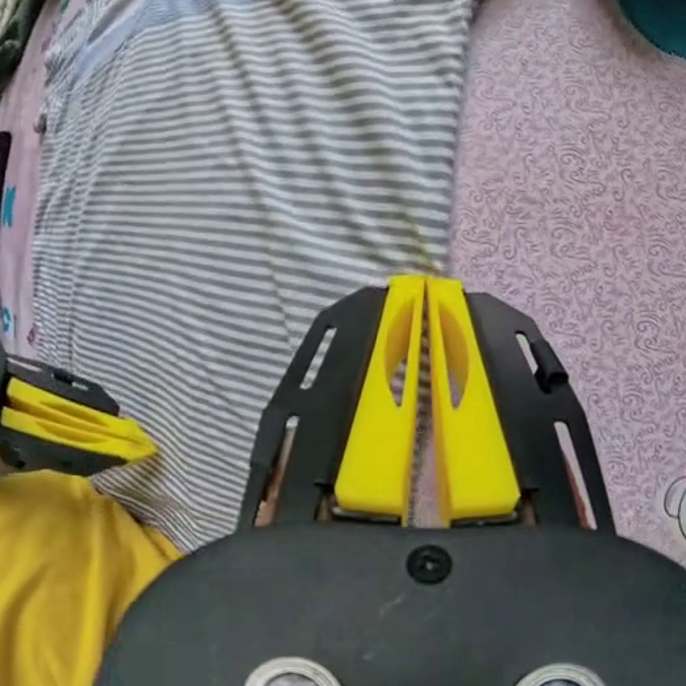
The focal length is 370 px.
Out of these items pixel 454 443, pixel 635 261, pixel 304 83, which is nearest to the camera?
pixel 454 443

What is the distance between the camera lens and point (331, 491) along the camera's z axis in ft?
0.224

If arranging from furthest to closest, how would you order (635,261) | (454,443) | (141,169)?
(141,169)
(635,261)
(454,443)

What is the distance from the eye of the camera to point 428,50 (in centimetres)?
15.2

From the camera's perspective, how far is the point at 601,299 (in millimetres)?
144

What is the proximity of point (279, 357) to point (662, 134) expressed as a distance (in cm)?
24.0

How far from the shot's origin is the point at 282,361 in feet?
0.729

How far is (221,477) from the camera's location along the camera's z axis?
0.266m

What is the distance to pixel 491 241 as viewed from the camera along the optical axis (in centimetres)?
16.1

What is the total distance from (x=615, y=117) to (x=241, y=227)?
0.216 m

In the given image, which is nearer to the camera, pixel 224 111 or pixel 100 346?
pixel 224 111

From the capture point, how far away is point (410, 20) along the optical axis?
0.152 metres

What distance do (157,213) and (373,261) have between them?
0.576 feet

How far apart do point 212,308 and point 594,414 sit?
231 mm

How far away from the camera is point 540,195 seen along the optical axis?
0.478 feet

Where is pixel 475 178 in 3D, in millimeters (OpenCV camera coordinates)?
(63, -79, 158)

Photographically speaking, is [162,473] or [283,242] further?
[162,473]

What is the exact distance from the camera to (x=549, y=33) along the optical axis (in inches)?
4.80

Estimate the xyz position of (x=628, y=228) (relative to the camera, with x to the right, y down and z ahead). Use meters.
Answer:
(0.131, -0.049, 0.130)

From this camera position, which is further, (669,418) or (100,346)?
(100,346)

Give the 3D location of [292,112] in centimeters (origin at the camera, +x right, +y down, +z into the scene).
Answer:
(-3.5, -13.2, 19.0)

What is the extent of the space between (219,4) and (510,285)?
289mm

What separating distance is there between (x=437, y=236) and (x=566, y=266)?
0.215ft
